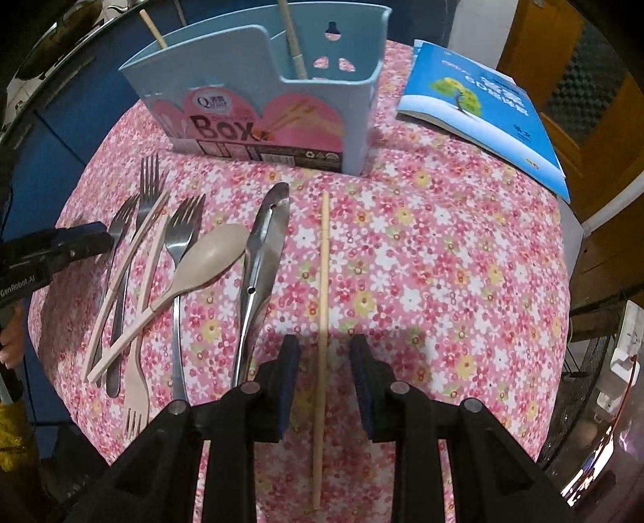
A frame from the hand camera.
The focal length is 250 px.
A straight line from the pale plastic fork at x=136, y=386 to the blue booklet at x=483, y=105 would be 40.1 centimeters long.
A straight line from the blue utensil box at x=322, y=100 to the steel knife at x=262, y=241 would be 8.7 centimeters long.
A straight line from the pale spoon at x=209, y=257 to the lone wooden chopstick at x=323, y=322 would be 7.7 centimeters long.
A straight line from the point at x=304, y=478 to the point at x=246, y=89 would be 21.6 centimeters long.
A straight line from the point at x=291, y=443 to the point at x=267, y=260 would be 10.4 centimeters long.
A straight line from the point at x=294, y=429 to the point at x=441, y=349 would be 8.9 centimeters long.
